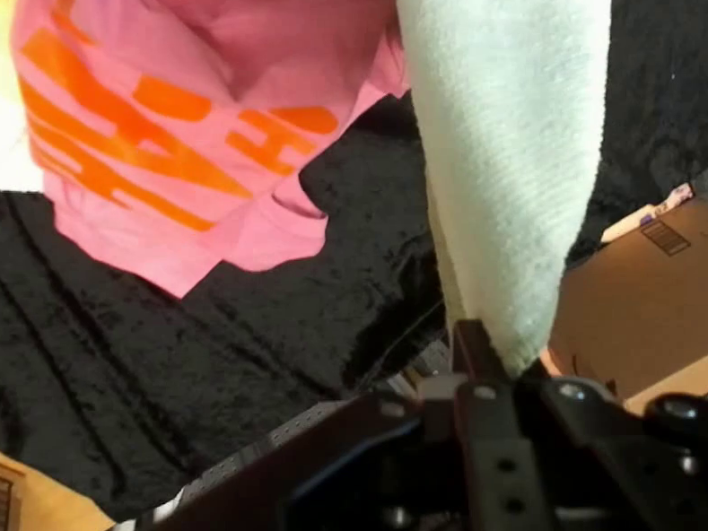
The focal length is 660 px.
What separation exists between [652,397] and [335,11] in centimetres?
74.6

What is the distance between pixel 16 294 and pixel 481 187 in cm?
38.7

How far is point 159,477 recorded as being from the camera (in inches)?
22.89

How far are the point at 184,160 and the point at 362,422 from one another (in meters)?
0.24

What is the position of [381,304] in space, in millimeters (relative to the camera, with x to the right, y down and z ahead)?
(23, 33, 548)

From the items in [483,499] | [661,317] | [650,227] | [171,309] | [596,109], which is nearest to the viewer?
[483,499]

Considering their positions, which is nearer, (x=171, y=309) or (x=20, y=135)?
(x=20, y=135)

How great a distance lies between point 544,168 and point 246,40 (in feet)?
0.58

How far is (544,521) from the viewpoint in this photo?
0.08 m

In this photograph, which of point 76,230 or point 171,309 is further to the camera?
point 171,309

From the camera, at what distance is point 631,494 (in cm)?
9.0

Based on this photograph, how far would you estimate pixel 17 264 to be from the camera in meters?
0.43

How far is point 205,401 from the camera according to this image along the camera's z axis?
55.4cm

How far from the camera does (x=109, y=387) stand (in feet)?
1.68

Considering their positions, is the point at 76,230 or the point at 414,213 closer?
the point at 76,230

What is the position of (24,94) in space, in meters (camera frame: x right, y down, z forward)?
(-0.150, -0.078, 0.305)

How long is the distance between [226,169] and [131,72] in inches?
2.63

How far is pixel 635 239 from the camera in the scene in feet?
3.52

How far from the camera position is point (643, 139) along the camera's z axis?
1.718 feet

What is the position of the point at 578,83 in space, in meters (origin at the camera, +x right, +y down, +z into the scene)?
(0.053, -0.043, 0.155)

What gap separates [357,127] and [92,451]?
1.103 feet

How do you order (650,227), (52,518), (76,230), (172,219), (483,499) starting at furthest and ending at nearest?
1. (650,227)
2. (52,518)
3. (76,230)
4. (172,219)
5. (483,499)

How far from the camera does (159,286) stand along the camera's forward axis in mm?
472
